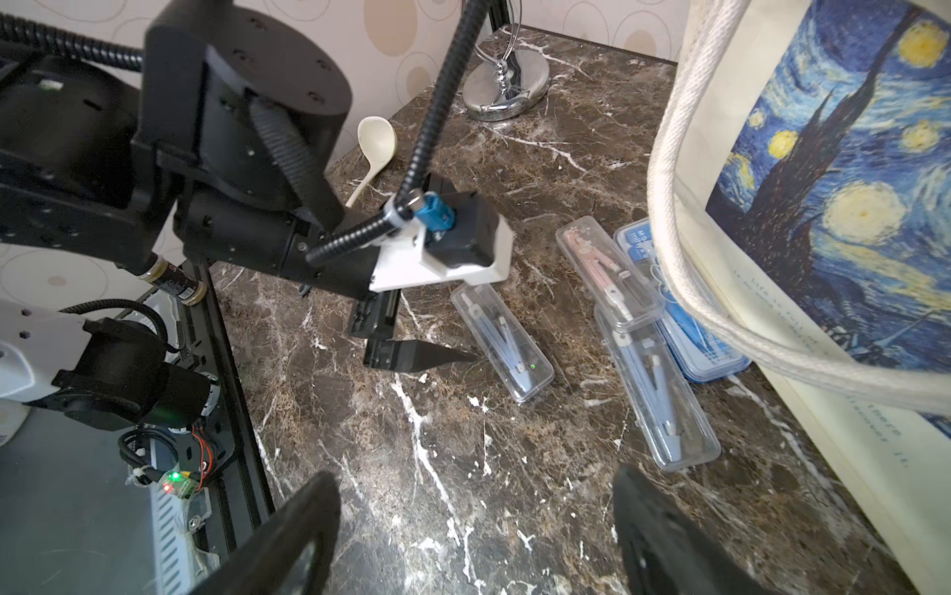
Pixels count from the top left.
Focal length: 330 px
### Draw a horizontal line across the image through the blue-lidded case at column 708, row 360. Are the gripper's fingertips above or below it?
below

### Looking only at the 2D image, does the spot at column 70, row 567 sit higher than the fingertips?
no

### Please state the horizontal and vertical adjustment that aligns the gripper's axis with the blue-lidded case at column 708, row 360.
19 centimeters right, then 8 centimeters down

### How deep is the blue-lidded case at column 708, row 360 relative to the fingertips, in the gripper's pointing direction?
~16 centimeters

